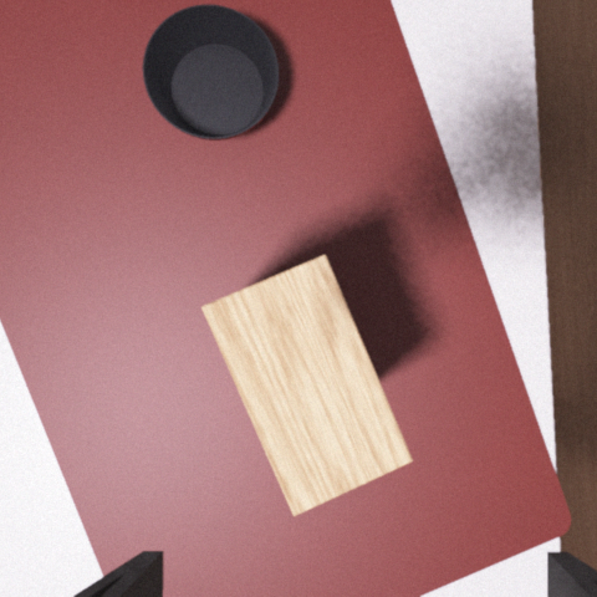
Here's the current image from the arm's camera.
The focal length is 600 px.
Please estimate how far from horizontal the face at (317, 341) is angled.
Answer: 0 degrees
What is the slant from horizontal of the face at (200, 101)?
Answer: 0 degrees
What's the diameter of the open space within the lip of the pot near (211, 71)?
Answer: 9.8 cm
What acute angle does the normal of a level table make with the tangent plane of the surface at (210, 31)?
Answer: 21 degrees
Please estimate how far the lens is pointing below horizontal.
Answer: 88 degrees
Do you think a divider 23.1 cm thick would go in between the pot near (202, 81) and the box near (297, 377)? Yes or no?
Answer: No
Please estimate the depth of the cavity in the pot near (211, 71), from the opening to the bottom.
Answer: 4.1 cm
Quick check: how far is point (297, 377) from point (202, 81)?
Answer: 29.9 cm
